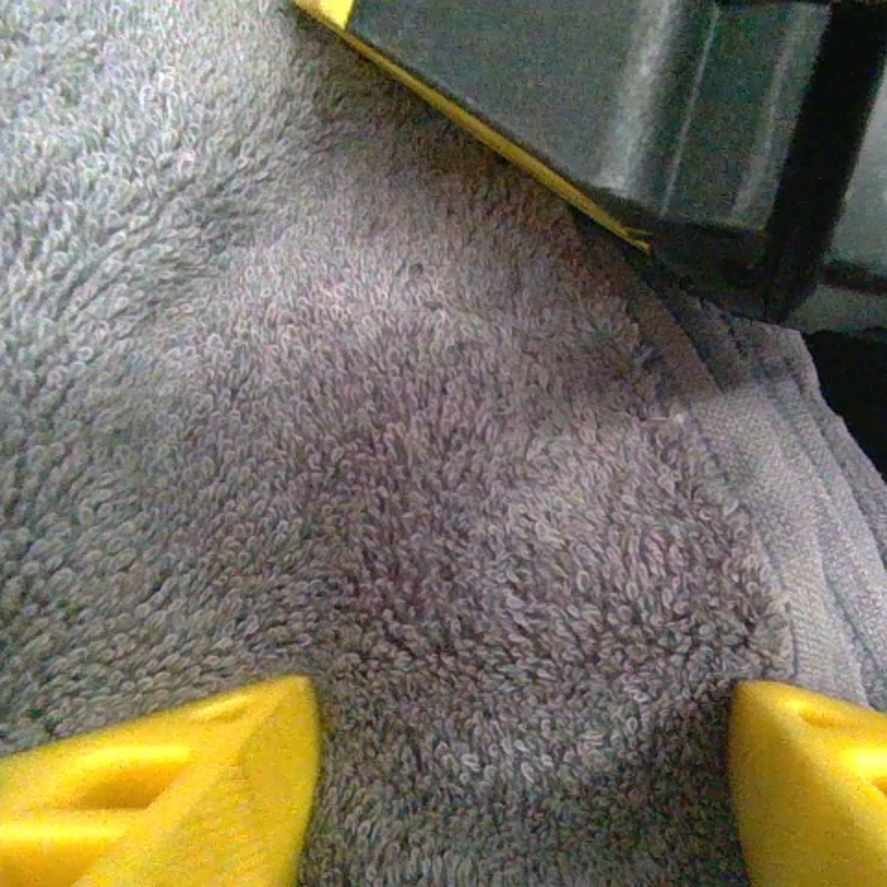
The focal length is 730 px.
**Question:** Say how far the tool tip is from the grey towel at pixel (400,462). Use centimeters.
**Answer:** I estimate 3.7 cm.

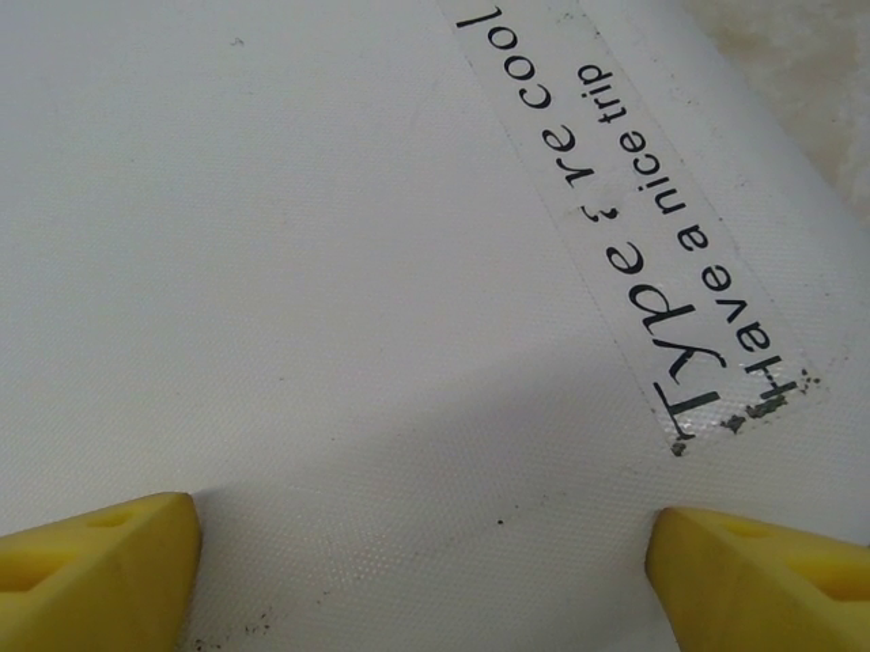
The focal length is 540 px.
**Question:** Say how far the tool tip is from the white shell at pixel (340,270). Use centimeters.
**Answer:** I estimate 5.8 cm.

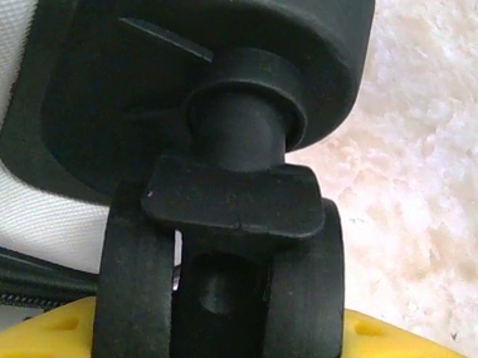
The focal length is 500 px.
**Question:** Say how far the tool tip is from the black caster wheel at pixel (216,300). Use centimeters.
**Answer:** I estimate 1.6 cm.

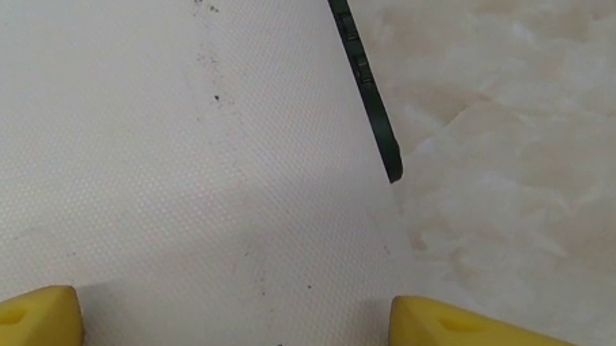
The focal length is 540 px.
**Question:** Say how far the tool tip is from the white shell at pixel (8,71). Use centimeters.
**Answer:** I estimate 7.5 cm.

